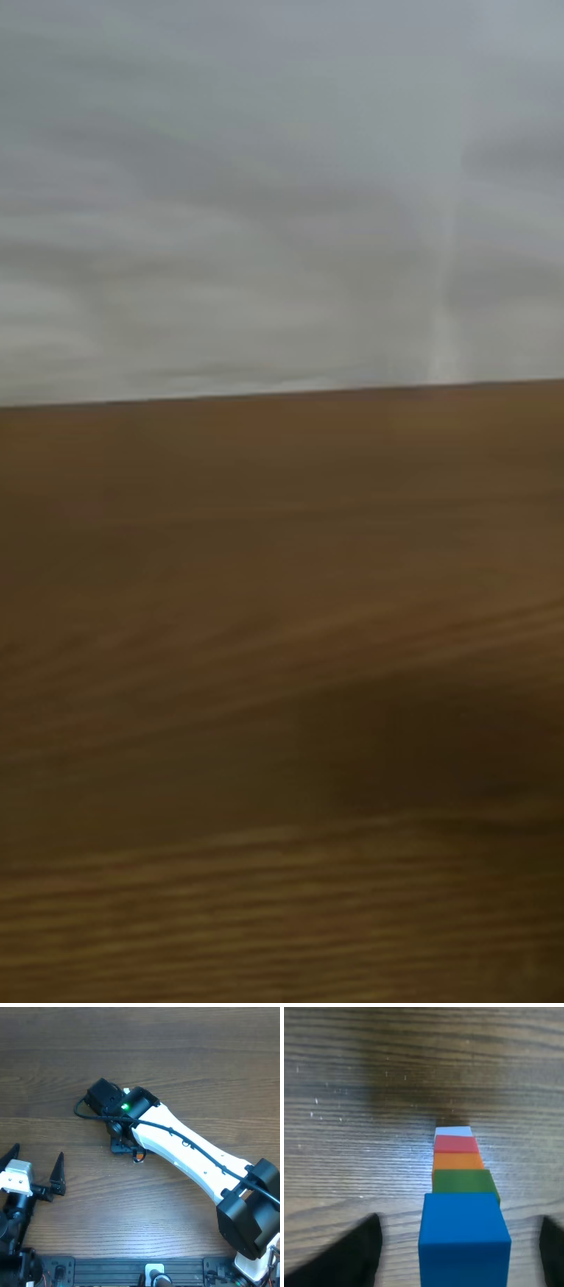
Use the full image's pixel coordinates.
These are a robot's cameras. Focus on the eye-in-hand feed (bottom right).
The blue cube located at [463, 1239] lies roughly 2 centimetres from the fingertips.
